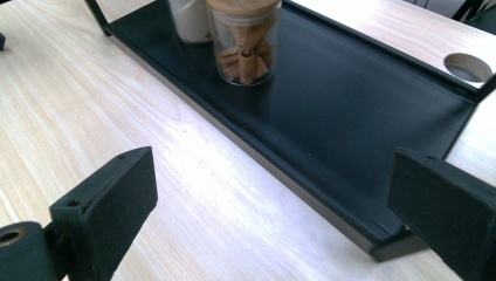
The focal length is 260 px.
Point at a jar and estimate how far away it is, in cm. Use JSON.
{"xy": [243, 20], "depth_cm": 20.5}
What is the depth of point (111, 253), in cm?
6.8
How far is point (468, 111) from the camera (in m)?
0.248
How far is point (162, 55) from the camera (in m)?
0.295
